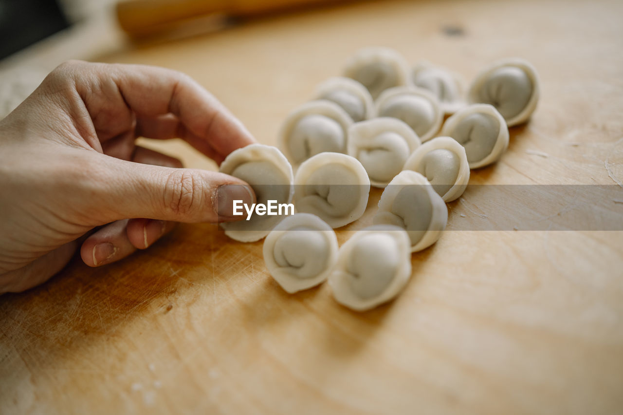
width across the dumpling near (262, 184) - 4.1 cm
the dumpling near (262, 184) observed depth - 22.1 cm
